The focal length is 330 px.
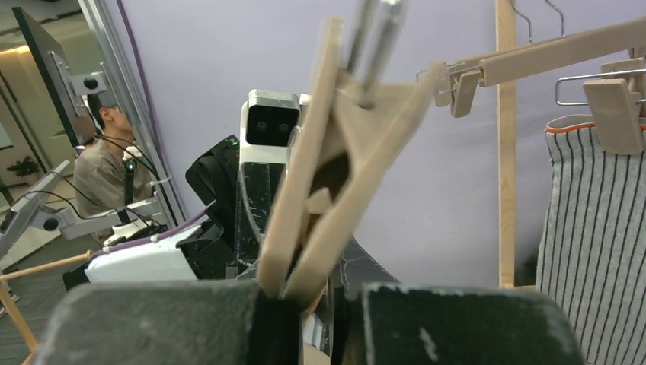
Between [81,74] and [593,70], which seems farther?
[81,74]

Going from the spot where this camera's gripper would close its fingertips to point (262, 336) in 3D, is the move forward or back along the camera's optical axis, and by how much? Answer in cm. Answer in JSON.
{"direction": "back", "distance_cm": 11.4}

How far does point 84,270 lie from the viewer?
0.434m

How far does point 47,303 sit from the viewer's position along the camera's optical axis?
2591mm

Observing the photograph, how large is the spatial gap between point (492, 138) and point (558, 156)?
1.392ft

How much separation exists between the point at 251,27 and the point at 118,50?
0.877ft

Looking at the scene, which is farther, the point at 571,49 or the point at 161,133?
the point at 161,133

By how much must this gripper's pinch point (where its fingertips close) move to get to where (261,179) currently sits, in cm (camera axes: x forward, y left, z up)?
(10.6, 4.5, 2.0)

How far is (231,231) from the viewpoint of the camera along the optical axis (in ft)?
1.156

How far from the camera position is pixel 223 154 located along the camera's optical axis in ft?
1.073

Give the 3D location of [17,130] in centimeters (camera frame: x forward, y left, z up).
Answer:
(420.5, 390.8, 68.7)

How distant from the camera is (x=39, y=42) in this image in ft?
1.660

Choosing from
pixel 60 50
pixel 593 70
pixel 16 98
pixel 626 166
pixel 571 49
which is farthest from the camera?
pixel 16 98

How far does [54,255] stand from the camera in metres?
3.298

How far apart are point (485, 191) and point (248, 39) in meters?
0.551

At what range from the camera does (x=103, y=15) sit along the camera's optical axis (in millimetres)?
610

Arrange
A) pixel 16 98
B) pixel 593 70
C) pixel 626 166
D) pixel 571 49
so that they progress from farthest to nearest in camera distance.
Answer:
1. pixel 16 98
2. pixel 593 70
3. pixel 571 49
4. pixel 626 166

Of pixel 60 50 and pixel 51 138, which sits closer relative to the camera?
pixel 60 50

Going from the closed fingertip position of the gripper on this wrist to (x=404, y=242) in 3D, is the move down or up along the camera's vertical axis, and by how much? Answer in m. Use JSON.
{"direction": "down", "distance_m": 0.113}

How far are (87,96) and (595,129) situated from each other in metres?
0.780

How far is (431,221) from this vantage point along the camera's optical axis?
2.305 ft

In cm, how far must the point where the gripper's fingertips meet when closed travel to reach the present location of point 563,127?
19.6

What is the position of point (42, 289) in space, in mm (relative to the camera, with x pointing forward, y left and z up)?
(2828, 2419, -918)

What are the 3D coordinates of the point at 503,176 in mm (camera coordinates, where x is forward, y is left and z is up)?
(561, -313, 13)

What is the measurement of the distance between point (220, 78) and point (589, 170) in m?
0.601

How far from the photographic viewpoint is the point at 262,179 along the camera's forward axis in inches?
10.08

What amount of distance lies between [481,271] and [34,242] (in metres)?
4.472
